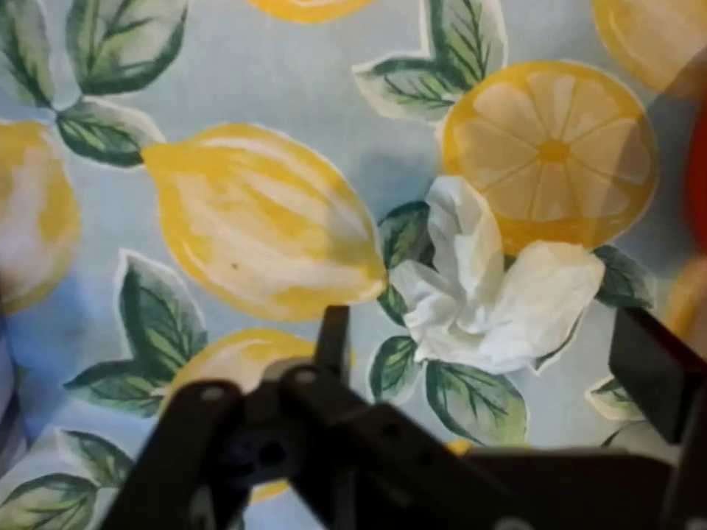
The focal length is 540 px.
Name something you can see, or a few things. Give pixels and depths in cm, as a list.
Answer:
- lemon-print tablecloth [265,73]: 19.1 cm
- crumpled white napkin [509,316]: 17.0 cm

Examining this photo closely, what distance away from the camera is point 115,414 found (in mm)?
223

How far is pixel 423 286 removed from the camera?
0.195 metres

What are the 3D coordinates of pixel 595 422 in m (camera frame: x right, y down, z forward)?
(0.103, 0.068, 0.225)

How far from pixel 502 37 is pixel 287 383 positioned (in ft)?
0.470

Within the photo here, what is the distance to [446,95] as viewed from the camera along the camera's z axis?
192 millimetres

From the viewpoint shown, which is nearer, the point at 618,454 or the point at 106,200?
the point at 618,454

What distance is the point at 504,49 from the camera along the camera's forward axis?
0.188m

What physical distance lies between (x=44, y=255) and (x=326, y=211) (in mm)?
105

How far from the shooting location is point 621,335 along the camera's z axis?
153 mm

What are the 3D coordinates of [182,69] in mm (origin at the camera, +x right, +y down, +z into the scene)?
(-59, -68, 191)

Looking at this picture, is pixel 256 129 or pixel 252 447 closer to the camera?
pixel 252 447

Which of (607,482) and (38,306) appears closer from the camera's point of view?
(607,482)

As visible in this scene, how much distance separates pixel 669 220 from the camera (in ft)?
0.662

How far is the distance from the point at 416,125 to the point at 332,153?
3.2 cm

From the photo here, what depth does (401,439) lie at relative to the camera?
8.9 centimetres

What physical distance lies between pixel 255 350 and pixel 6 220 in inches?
3.98

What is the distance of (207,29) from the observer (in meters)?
0.188
